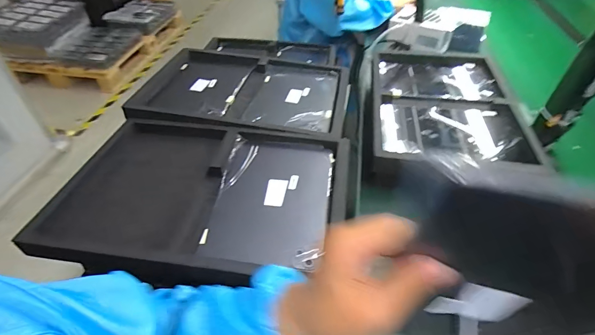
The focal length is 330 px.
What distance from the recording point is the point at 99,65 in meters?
1.809

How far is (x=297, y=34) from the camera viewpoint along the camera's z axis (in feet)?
3.945

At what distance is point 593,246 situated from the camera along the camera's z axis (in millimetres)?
430

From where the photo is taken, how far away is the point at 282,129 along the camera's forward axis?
1.962 ft

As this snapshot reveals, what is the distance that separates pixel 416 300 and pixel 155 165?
47.3 centimetres

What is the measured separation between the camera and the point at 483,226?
48.5 cm

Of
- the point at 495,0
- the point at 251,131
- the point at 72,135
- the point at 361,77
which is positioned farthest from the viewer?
the point at 72,135

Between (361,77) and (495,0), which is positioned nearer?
(361,77)

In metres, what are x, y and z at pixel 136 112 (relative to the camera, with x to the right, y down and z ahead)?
(-0.298, -0.102, 0.608)

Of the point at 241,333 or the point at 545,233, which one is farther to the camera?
the point at 545,233

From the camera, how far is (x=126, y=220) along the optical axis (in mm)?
469

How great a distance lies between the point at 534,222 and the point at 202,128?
1.809 ft

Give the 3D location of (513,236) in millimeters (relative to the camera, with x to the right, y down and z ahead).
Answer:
(312, 99, 473)

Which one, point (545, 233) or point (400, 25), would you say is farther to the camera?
point (400, 25)

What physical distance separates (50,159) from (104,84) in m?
0.559

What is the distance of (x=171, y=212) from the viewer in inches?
18.88

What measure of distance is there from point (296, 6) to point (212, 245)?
3.249ft

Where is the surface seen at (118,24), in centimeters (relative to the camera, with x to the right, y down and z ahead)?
(-110.2, -87.9, 201.3)

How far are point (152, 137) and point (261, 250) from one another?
32.7cm

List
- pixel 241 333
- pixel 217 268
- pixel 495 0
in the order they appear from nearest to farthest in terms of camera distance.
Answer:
pixel 241 333, pixel 217 268, pixel 495 0

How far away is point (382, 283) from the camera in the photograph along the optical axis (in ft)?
0.764

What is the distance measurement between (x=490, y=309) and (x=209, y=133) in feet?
1.650

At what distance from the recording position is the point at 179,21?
2298mm
